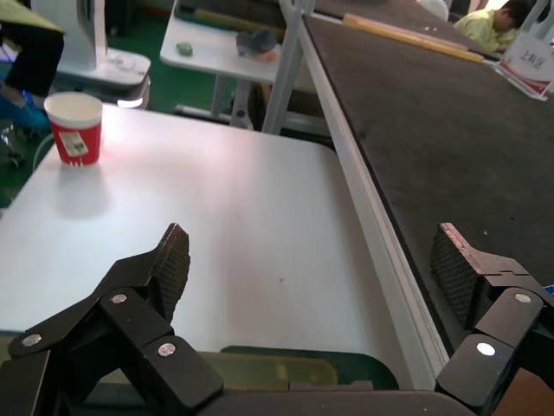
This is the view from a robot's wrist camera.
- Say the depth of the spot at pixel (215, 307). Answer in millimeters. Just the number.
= 517
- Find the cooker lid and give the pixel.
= Not found
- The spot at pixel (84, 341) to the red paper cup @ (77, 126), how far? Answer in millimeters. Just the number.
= 598
